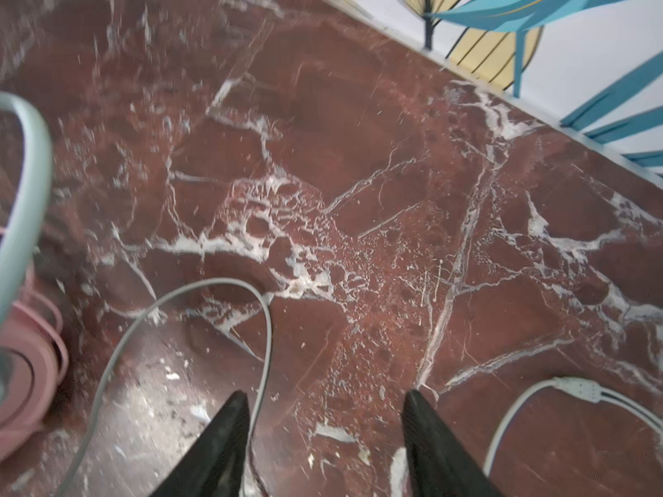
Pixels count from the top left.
### What's the depth of the patterned back wall located at column 622, row 64 in this frame? Answer in a sentence.
Judging by eye, the patterned back wall located at column 622, row 64 is 24.5 centimeters from the camera.

### What's the depth of the spot at pixel column 153, row 367 in this frame? Answer in a sentence.
Judging by eye, the spot at pixel column 153, row 367 is 24.6 centimeters from the camera.

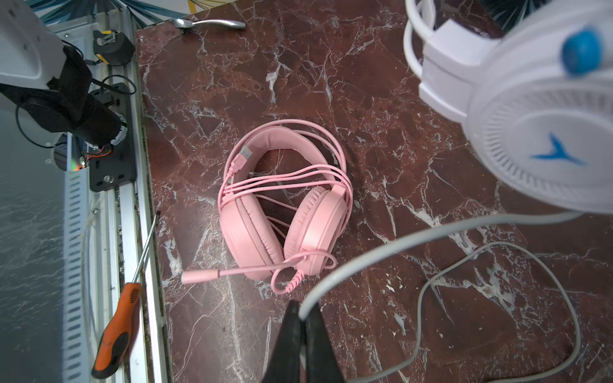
### What's the depth of the orange-handled screwdriver located at column 116, row 318 in this frame? Answer in a sentence.
Judging by eye, the orange-handled screwdriver located at column 116, row 318 is 28.1 centimeters from the camera.

### What's the depth of the metal handle located at column 216, row 22 in this frame? Answer in a sentence.
Judging by eye, the metal handle located at column 216, row 22 is 44.7 centimeters from the camera.

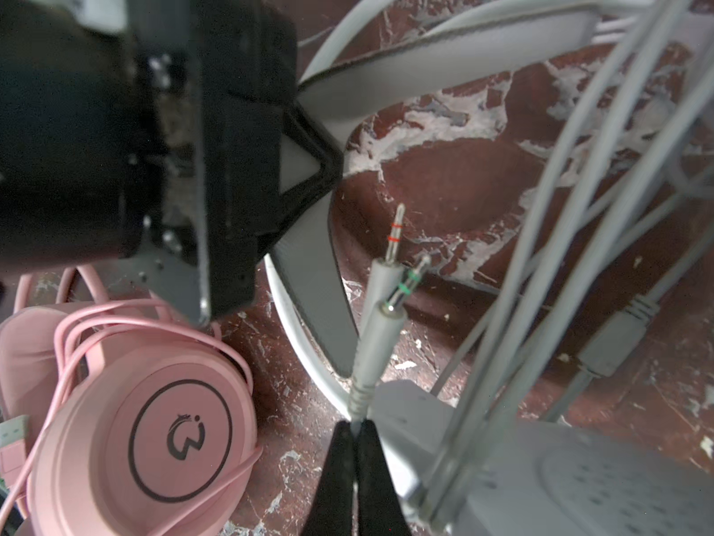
### What's the depth of the earcups located at column 141, row 427 in this frame? Answer in a sentence.
Judging by eye, the earcups located at column 141, row 427 are 14.0 centimeters from the camera.

### What's the depth of the spot at pixel column 688, row 259 in this frame? Answer in a sentence.
Judging by eye, the spot at pixel column 688, row 259 is 13.0 centimeters from the camera.

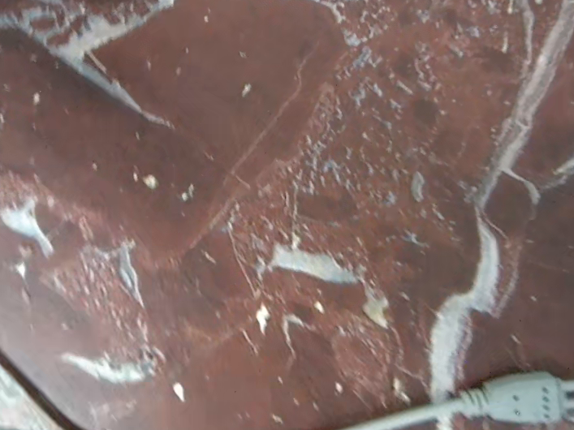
### What's the depth of the spot at pixel column 183, row 385 in this frame? Answer in a sentence.
Judging by eye, the spot at pixel column 183, row 385 is 21.2 centimeters from the camera.

### What's the depth of the spot at pixel column 322, row 357 in this frame? Answer in a sentence.
Judging by eye, the spot at pixel column 322, row 357 is 21.5 centimeters from the camera.

